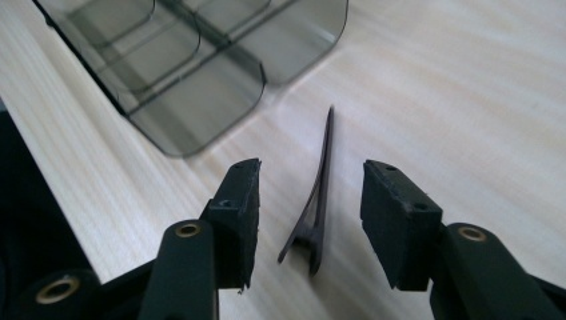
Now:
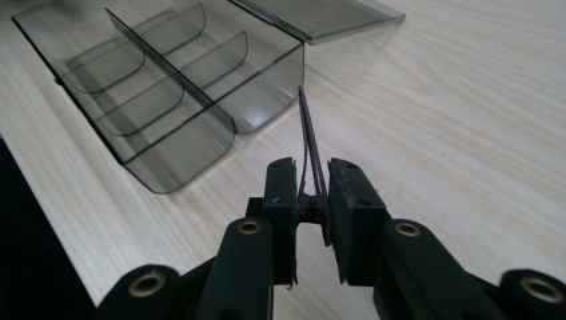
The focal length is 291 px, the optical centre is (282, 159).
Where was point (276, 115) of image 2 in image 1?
[314, 62]
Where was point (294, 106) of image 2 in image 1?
[334, 52]
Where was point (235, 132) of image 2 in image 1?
[264, 83]
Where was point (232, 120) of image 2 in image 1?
[261, 66]
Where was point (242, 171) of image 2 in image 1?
[273, 130]
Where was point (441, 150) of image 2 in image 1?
[530, 99]
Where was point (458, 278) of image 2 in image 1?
on the gripper
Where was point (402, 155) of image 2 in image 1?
[477, 107]
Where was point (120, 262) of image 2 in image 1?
[132, 238]
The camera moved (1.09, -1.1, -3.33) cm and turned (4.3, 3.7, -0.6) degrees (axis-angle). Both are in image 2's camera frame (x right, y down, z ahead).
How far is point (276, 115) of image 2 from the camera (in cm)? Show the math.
In image 1: (314, 62)
Lens distortion: small
With the camera's turn undone = (314, 62) rotated by (-4.3, -3.7, 0.6) degrees = (295, 86)
Shift in y = 86 − 115 = -29 px
Pixels from centre = 86 − 159 = -73 px
Depth = (focal length × move down − pixels from centre × move ahead) ÷ shift = (291 × (-1.1) − (-73) × (-3.33)) ÷ (-29) = (-320.1 − 243.09) ÷ (-29) = -563.19 ÷ (-29) = 19.4 cm
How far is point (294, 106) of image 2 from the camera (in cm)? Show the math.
In image 1: (334, 52)
Lens distortion: small
With the camera's turn undone = (334, 52) rotated by (-4.3, -3.7, 0.6) degrees = (315, 77)
Shift in y = 77 − 106 = -29 px
Pixels from centre = 77 − 159 = -82 px
Depth = (focal length × move down − pixels from centre × move ahead) ÷ shift = (291 × (-1.1) − (-82) × (-3.33)) ÷ (-29) = (-320.1 − 273.06) ÷ (-29) = -593.16 ÷ (-29) = 20.5 cm
